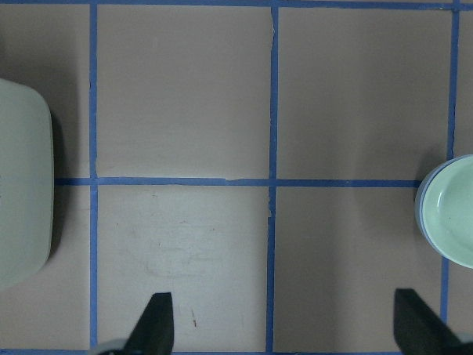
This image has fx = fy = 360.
Q: Estimate depth: the green bowl at (469, 222).
(A) 40.3 inches
(B) 9.0 inches
(C) 19.1 inches
A: C
Q: Which way should I jog the tool to line it up with the green bowl at (469, 222), left or right?
(A) right
(B) left
A: A
